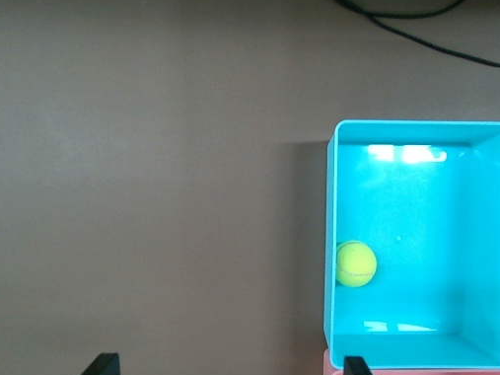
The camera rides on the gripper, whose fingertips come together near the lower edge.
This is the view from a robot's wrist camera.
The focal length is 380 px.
**Question:** Side of the tennis ball seen at column 357, row 263 with respect to the end effector: left or right?
**Answer:** right

**Question:** Along the gripper's forward direction, how far do the fingertips have left to the tennis ball seen at column 357, row 263?
**Answer:** 35.6 centimetres

